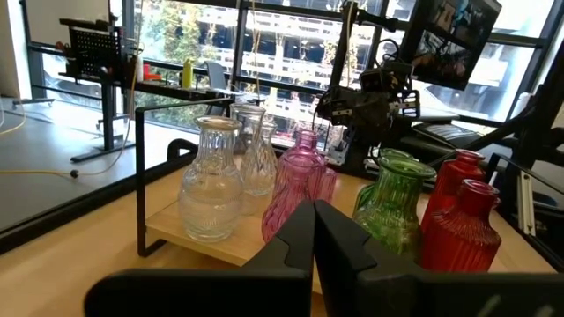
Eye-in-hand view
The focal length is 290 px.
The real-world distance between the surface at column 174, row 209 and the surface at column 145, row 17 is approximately 3.8 meters.
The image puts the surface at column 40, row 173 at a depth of 2.2 meters.
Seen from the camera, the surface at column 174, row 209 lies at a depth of 0.4 meters.
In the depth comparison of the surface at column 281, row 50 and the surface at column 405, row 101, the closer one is the surface at column 405, row 101.
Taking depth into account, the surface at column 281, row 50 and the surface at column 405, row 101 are 3.0 meters apart.
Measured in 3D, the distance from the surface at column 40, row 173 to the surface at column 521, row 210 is 2.9 meters.
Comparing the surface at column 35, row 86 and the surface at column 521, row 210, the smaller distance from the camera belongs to the surface at column 521, row 210.
